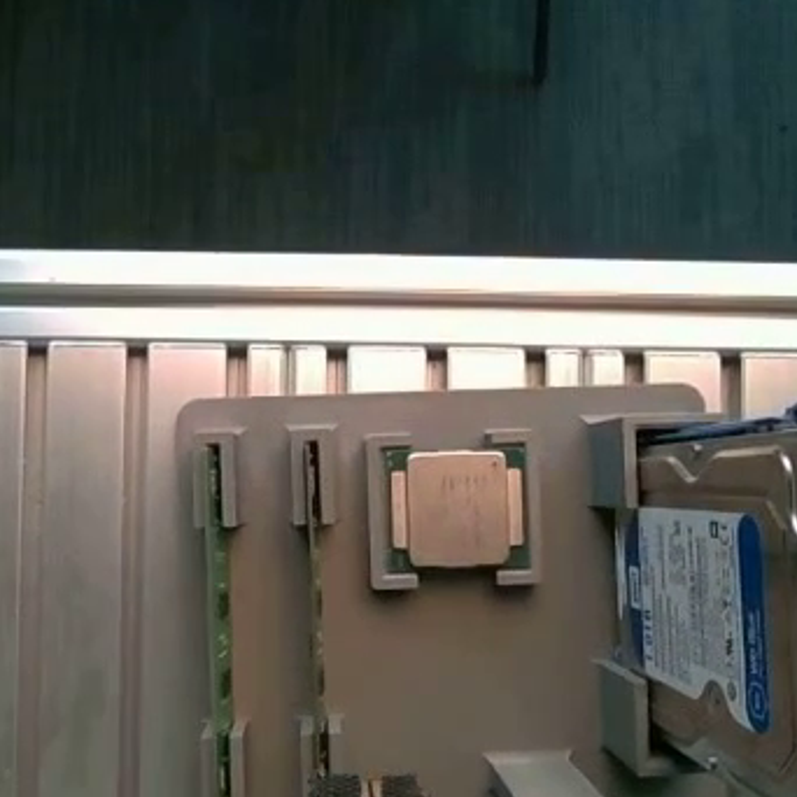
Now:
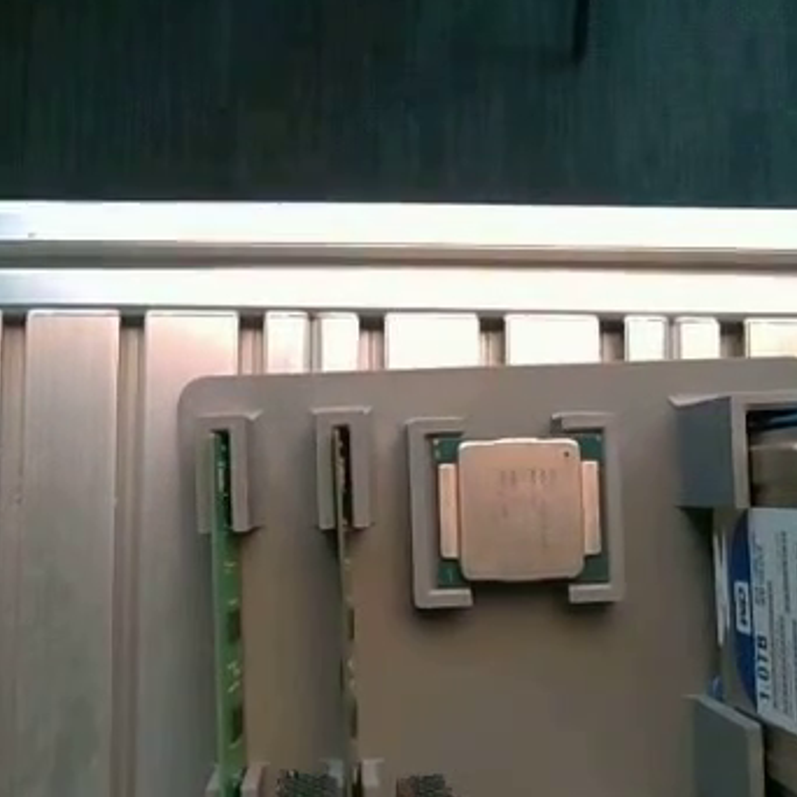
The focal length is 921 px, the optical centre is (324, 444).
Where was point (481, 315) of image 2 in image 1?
[428, 348]
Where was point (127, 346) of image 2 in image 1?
[132, 372]
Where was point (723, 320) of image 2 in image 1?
[627, 352]
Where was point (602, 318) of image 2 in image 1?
[527, 350]
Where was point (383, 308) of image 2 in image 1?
[346, 342]
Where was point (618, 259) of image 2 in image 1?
[541, 301]
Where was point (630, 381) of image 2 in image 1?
[548, 403]
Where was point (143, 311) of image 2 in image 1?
[146, 343]
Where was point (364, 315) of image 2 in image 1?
[331, 347]
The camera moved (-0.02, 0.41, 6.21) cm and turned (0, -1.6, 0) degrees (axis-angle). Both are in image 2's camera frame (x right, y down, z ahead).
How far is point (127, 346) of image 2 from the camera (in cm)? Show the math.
Same point in image 1: (132, 372)
Lens distortion: small
With the camera's turn undone = (132, 372) rotated by (0, 1.6, 0) degrees = (159, 372)
Parallax in x = 159 - 127 = 32 px
Pixels from centre = 159 - 324 = -165 px
Depth = (focal length * move right - pixels from centre * move ahead) / parallax = (921 * (-0.02) - (-165) * 6.21) / 32 = (-18.42 - (-1024.65)) / 32 = 1006.23 / 32 = 31.4 cm
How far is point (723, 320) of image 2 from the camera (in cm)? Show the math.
Same point in image 1: (627, 352)
Lens distortion: small
With the camera's turn undone = (627, 352) rotated by (0, 1.6, 0) degrees = (656, 351)
Parallax in x = 656 - 723 = -67 px
Pixels from centre = 656 - 324 = 332 px
Depth = (focal length * move right - pixels from centre * move ahead) / parallax = (921 * (-0.02) - 332 * 6.21) / (-67) = (-18.42 - 2061.72) / (-67) = -2080.14 / (-67) = 31.0 cm
